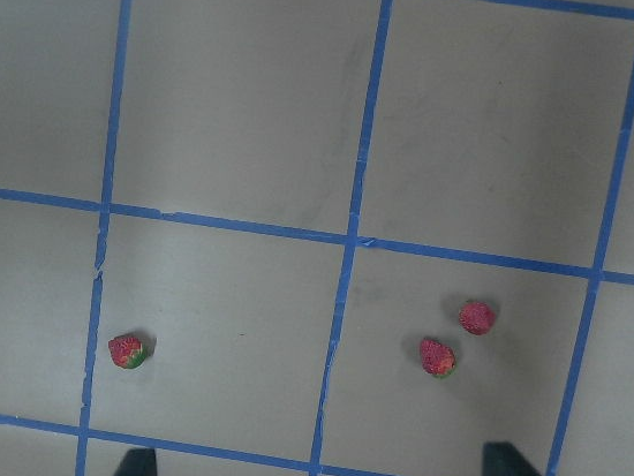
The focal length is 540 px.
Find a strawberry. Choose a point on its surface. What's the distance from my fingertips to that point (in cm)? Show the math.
Where the fingertips would meet: pixel (316, 458), depth: about 16.0 cm
Strawberry: pixel (439, 361), depth: about 50.0 cm
Ahead = object depth - fingertip depth = 50.0 - 16.0 = 34.0 cm
Right of the fingertips: about 14.1 cm
Down from the fingertips: about 3.1 cm
Total distance = sqrt(ahead^2 + right^2 + down^2) = sqrt(34.0^2 + 14.1^2 + 3.1^2) = 36.9 cm
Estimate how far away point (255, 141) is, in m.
0.51
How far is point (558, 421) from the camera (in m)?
0.53
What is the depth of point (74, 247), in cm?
53.2
